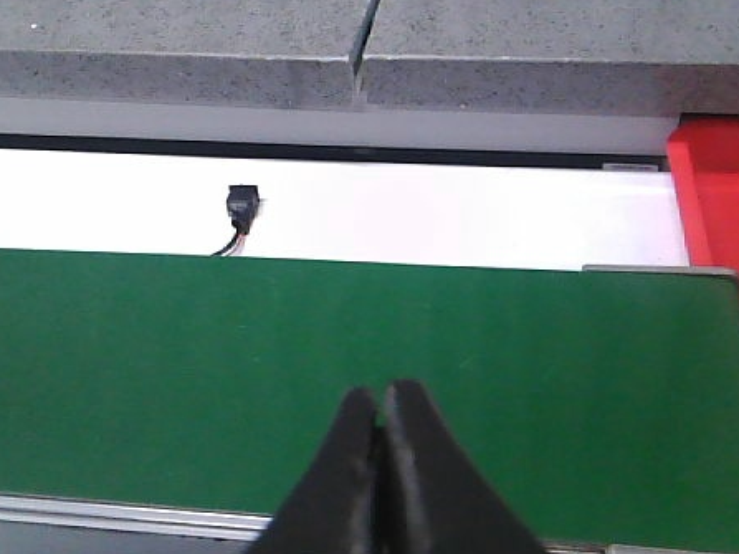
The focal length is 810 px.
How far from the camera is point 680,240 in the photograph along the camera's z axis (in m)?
0.531

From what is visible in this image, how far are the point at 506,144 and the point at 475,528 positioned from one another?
0.538 m

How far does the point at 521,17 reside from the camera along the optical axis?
0.563m

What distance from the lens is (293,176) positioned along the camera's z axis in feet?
1.997

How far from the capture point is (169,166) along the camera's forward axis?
630mm

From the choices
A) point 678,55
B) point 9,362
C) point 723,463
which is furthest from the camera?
point 678,55

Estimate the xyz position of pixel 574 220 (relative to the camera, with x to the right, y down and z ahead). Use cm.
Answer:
(14.0, -3.8, 55.2)

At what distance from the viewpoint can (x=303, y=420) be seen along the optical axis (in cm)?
37.4

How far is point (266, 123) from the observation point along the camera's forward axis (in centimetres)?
60.9

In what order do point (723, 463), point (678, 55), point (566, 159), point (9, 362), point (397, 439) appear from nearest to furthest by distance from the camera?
point (397, 439)
point (723, 463)
point (9, 362)
point (678, 55)
point (566, 159)

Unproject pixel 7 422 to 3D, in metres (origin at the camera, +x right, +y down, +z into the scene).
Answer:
(-0.168, 0.067, 0.386)

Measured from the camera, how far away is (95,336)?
1.372 feet

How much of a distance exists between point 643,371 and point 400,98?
0.266 meters

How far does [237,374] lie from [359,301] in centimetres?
7.2

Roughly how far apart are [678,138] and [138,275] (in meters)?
0.368

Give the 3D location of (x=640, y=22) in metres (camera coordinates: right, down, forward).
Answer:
(0.184, -0.173, 0.546)

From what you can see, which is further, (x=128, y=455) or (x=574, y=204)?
(x=574, y=204)

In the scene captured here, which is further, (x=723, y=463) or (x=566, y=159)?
(x=566, y=159)

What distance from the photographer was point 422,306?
414 millimetres

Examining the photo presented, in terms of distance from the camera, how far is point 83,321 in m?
0.426

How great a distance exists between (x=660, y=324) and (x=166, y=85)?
37.6cm

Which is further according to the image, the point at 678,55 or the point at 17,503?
the point at 678,55

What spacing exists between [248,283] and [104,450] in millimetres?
111
